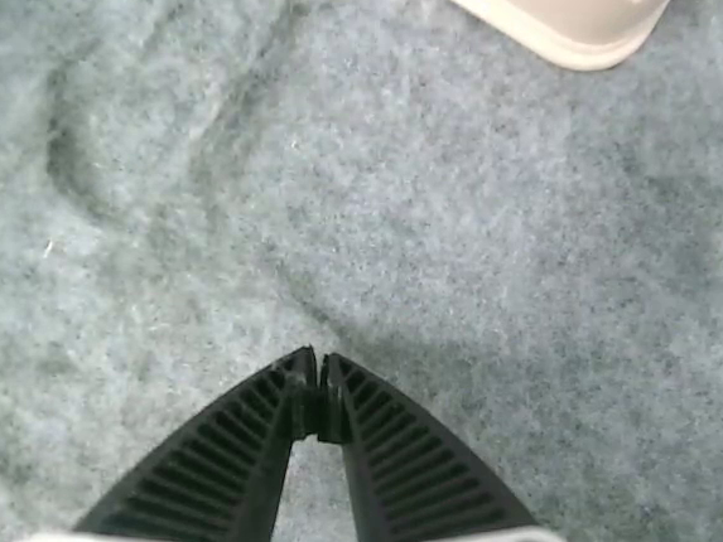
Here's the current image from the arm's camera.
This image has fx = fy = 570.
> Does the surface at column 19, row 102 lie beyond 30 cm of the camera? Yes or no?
no
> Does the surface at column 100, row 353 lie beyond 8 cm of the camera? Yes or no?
yes
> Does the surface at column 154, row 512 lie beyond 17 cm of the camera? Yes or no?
no
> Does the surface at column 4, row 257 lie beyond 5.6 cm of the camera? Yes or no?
yes
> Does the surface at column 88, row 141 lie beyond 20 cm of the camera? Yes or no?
no
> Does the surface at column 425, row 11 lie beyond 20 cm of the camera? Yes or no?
no
